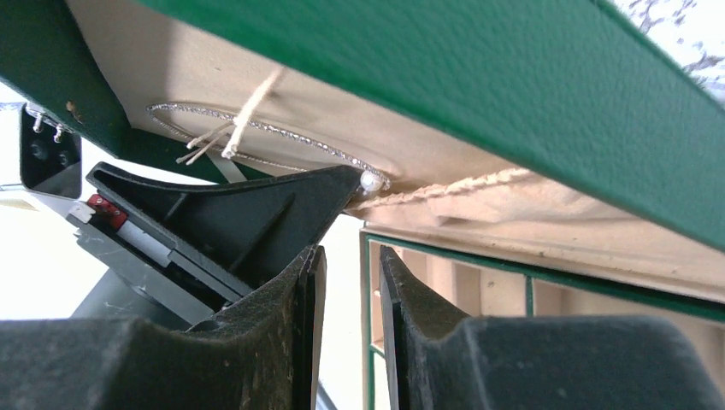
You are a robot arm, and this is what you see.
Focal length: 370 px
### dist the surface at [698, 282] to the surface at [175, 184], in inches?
About 7.8 inches.

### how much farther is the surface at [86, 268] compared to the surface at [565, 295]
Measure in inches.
About 14.9 inches.

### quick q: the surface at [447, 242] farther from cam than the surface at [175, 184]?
Yes.

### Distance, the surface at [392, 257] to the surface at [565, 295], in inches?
About 3.3 inches.

